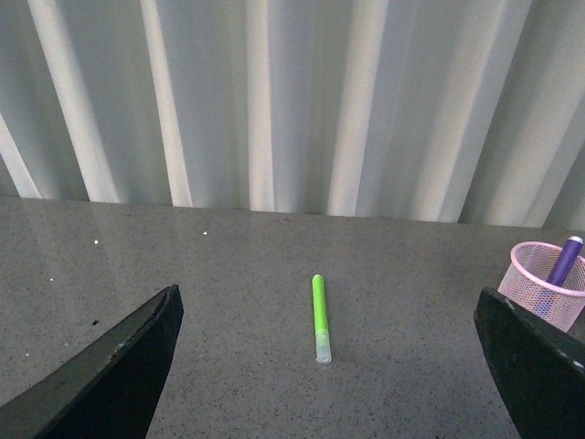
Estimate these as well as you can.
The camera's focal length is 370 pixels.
Query: fingers to the green marker @ (322, 328) how far
In m, please.
Result: ~0.341 m
